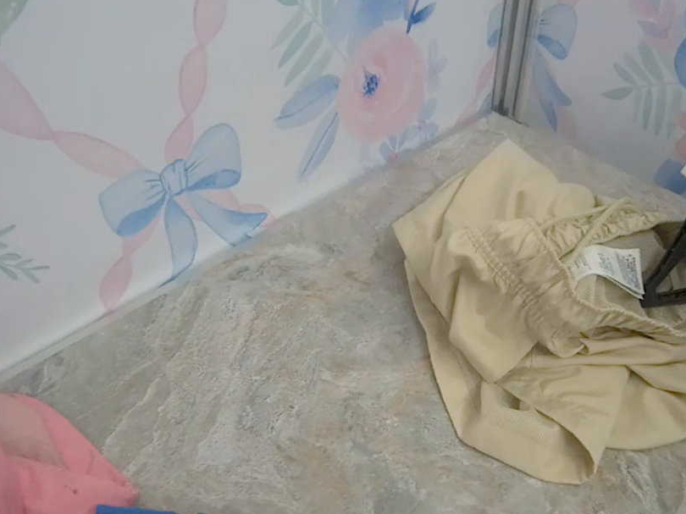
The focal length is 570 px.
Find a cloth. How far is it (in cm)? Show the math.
Pixel: (571, 373)
Endpoints: (498, 457), (610, 201)
Span in pixels = √((610 - 498)² + (457 - 201)²) = 279 px
True span ≈ 22.4 cm
Distance = focal length · true span / span in pixels = 570 · 22.4 / 279 = 45.8 cm
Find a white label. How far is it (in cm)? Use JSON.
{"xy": [616, 264], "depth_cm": 44.9}
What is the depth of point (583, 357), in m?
0.46
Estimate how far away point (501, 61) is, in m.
0.80
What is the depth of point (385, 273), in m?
0.56
